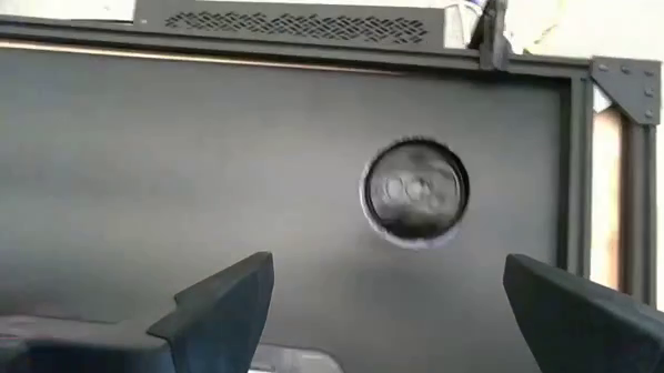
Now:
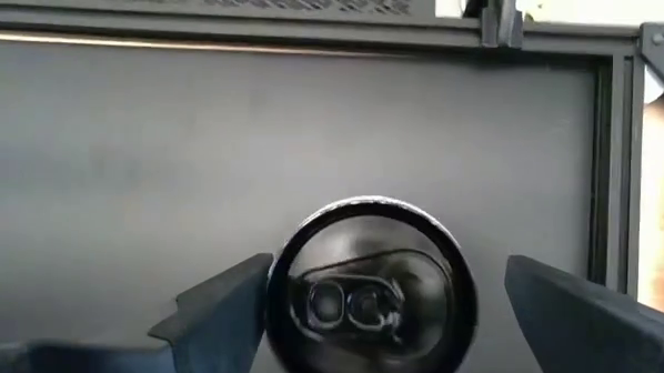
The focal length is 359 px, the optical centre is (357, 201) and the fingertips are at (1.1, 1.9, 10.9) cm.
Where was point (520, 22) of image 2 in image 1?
[507, 53]
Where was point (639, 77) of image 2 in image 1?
[590, 94]
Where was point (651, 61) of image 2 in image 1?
[598, 82]
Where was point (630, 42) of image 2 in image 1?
[583, 68]
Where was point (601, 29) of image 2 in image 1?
[563, 59]
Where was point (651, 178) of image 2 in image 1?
[602, 167]
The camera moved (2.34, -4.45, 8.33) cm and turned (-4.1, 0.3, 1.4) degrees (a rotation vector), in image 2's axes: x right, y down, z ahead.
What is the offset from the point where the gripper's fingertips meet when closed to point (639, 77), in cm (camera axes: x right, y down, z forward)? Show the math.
In image 1: (590, 94)
Lens distortion: small
With the camera's turn undone = (590, 94) rotated by (4.1, -0.3, -1.4) degrees = (590, 60)
Disparity in x = 590 - 639 = -49 px
Pixels from centre = 590 - 357 = 233 px
Depth = (focal length × move right - pixels from centre × move ahead) / disparity = (359 × 2.34 - 233 × 8.33) / (-49) = (840.06 - 1940.89) / (-49) = -1100.83 / (-49) = 22.5 cm
Right of the camera ≈ 17.9 cm
Down from the camera ≈ -7.9 cm
From the fingertips = (right, down, depth) - fingertips = (17.9, -7.9, 22.5) - (1.1, 1.9, 10.9) = (16.8, -9.8, 11.6) cm
Between the fingers? no
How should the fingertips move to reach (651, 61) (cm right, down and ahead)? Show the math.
In image 1: (598, 82)
Lens distortion: small
With the camera's turn undone = (598, 82) rotated by (4.1, -0.3, -1.4) degrees = (598, 47)
Disparity in x = 598 - 651 = -53 px
Pixels from centre = 598 - 357 = 241 px
Depth = (focal length × move right - pixels from centre × move ahead) / disparity = (359 × 2.34 - 241 × 8.33) / (-53) = (840.06 - 2007.53) / (-53) = -1167.47 / (-53) = 22.0 cm
Right of the camera ≈ 18.2 cm
Down from the camera ≈ -8.7 cm
From the fingertips = (right, down, depth) - fingertips = (18.2, -8.7, 22.0) - (1.1, 1.9, 10.9) = (17.1, -10.6, 11.1) cm
Between the fingers? no
